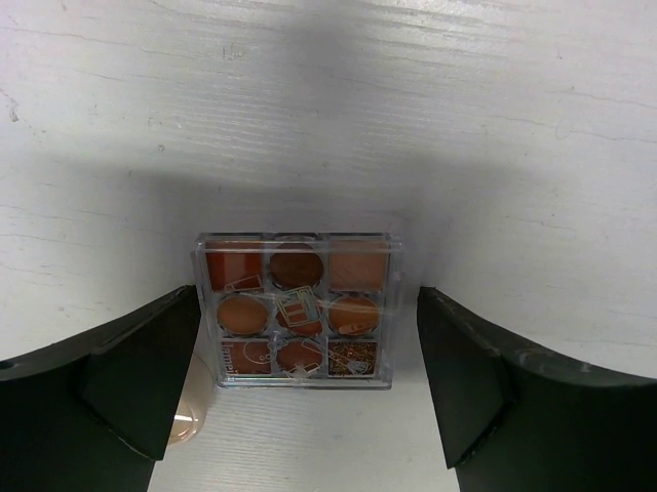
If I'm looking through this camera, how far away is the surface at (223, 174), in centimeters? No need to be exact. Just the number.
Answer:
13
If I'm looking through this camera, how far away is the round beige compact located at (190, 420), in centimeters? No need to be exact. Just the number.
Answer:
16
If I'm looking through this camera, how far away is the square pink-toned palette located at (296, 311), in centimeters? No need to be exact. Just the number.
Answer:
15
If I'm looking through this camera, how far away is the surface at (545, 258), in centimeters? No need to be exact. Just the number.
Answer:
14
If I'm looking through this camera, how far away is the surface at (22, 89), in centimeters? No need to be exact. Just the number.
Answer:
12
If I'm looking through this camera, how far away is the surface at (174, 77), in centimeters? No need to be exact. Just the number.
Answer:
11
